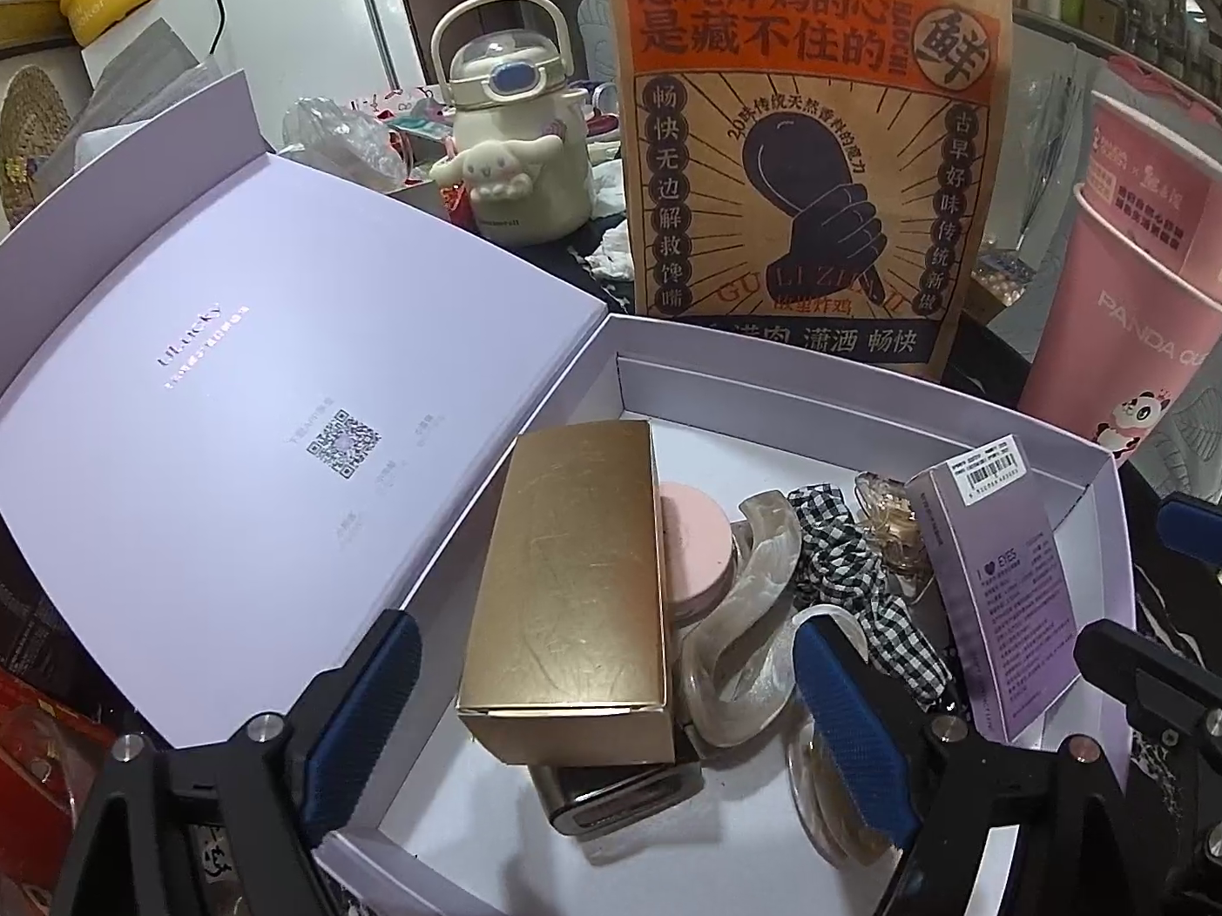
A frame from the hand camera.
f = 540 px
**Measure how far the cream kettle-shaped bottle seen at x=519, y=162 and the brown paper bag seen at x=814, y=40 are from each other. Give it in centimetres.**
about 22 centimeters

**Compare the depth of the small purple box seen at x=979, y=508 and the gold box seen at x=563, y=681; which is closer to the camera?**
the gold box

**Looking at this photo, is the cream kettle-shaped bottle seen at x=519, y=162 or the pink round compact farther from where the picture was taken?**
the cream kettle-shaped bottle

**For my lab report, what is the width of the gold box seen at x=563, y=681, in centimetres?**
about 4 centimeters

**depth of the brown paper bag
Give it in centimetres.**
about 12 centimeters

